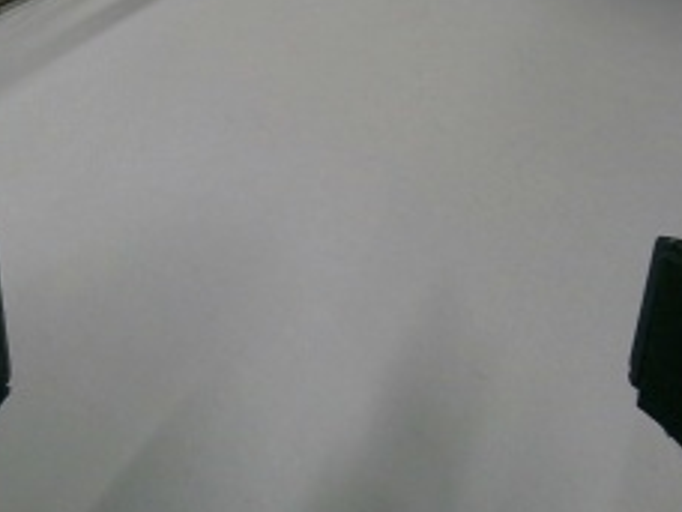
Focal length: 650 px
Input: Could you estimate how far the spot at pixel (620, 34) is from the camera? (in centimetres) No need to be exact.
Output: Approximately 29 cm.
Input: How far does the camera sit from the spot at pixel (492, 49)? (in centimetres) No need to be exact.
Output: Approximately 26 cm.
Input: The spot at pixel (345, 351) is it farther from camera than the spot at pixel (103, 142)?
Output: Nope.
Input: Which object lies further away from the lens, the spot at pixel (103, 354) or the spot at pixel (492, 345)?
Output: The spot at pixel (492, 345).
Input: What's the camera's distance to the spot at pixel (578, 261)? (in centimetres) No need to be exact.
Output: Approximately 19 cm.
